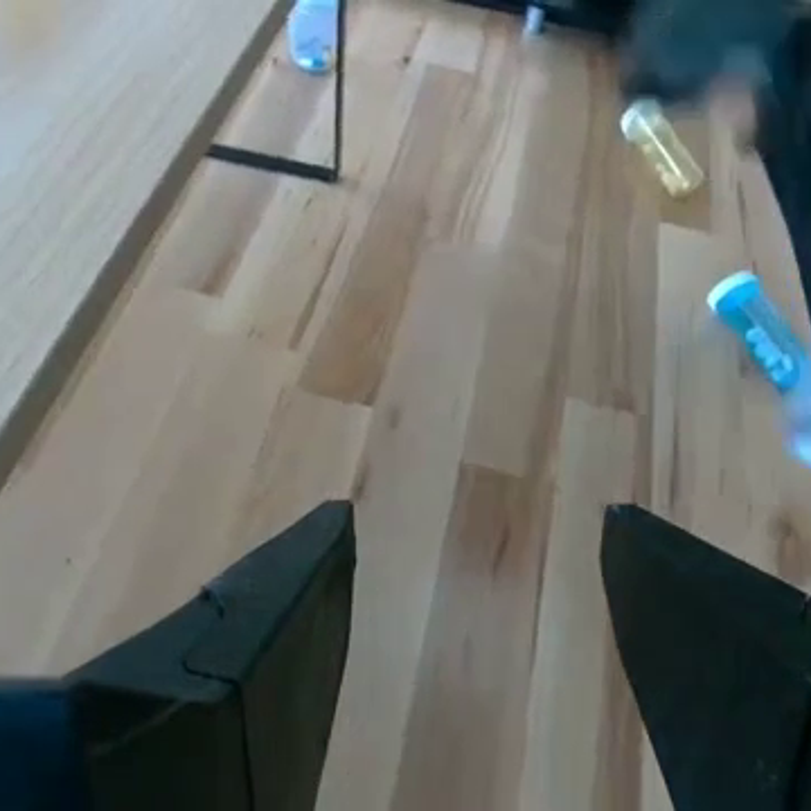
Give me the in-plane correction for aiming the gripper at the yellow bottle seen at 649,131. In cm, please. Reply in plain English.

The move is 13.0 centimeters right and 6.5 centimeters up.

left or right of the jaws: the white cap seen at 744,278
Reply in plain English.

For the white cap seen at 744,278, it's right.

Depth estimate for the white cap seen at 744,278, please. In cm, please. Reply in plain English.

About 38.0 centimeters from the camera.

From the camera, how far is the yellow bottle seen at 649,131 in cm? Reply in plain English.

Estimated at 45.9 centimeters.

